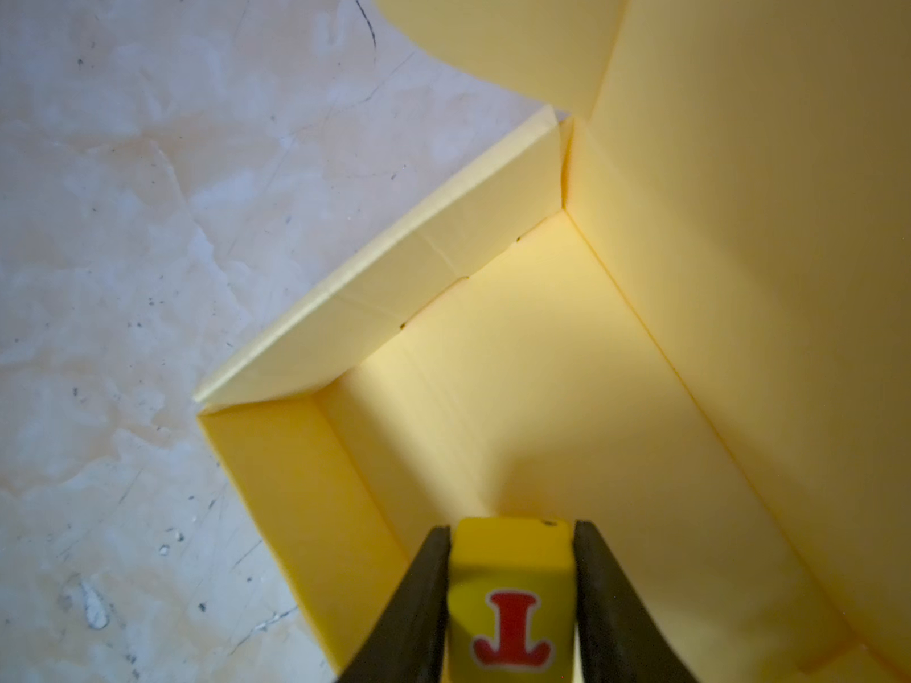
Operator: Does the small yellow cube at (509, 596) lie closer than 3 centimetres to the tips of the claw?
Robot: Yep
